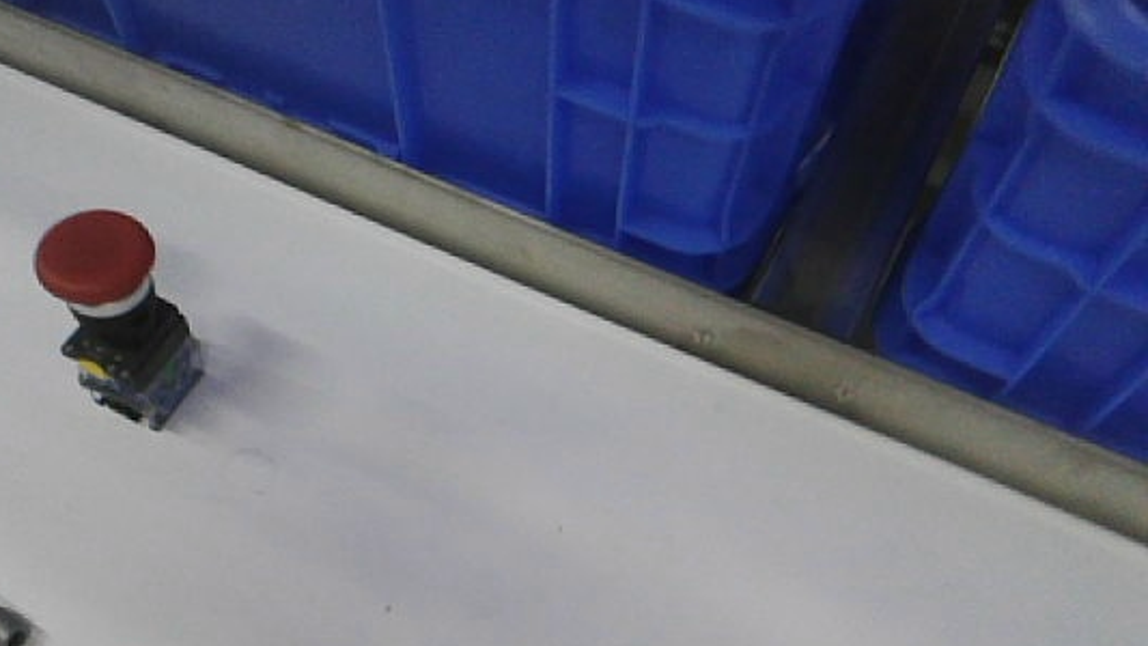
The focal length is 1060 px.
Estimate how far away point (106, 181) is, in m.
0.469
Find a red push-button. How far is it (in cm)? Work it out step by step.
Pixel: (93, 261)
Opposite edges: (35, 257), (154, 257)
Apparent span = 154 - 35 = 119 px
Physical span ≈ 3.8 cm
Depth = focal length × physical span / apparent span = 1060 × 3.8 / 119 = 33.8 cm
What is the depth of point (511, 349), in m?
0.424
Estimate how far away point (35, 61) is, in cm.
49.3
